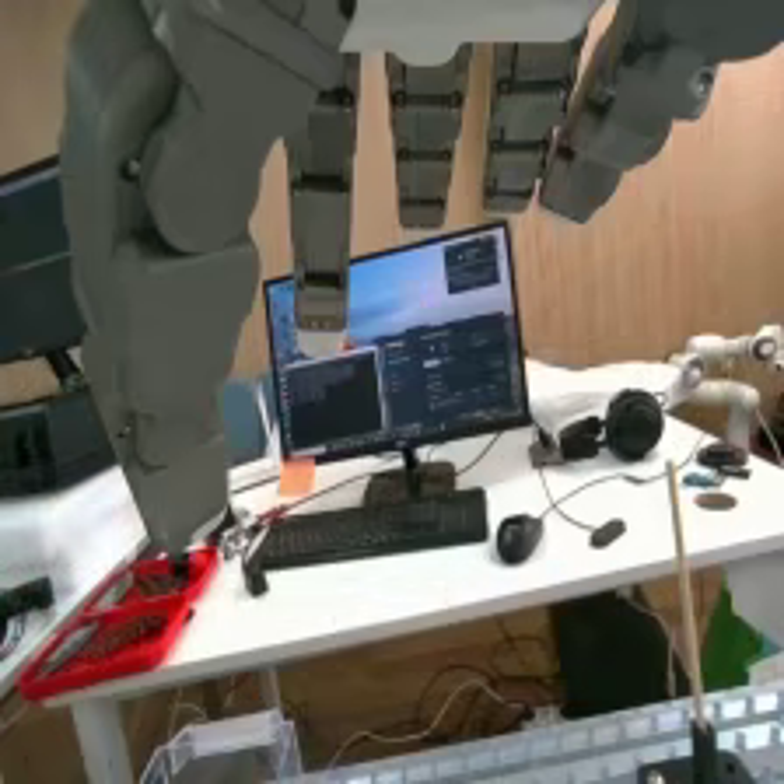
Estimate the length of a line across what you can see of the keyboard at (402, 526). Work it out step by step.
Real size ≈ 42.4 cm
Edge pixels: (261, 546), (483, 515)
Apparent size = √((483 - 261)² + (546 - 515)²) = 224 px
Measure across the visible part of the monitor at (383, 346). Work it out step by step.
Real size ≈ 53.5 cm
Edge pixels: (275, 365), (520, 324)
Apparent size = √((520 - 275)² + (365 - 324)²) = 248 px
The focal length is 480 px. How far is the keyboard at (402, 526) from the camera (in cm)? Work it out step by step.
Distance = focal length × real size / apparent size = 480 × 42.4 / 224 = 90.9 cm
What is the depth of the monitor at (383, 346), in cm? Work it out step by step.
Distance = focal length × real size / apparent size = 480 × 53.5 / 248 = 103.5 cm
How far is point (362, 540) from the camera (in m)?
0.862
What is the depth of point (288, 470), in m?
1.054
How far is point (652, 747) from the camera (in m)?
0.354
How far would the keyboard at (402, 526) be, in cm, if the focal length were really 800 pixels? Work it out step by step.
Distance = focal length × real size / apparent size = 800 × 42.4 / 224 = 151.4 cm
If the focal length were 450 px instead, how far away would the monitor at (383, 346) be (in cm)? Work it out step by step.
Distance = focal length × real size / apparent size = 450 × 53.5 / 248 = 97.1 cm
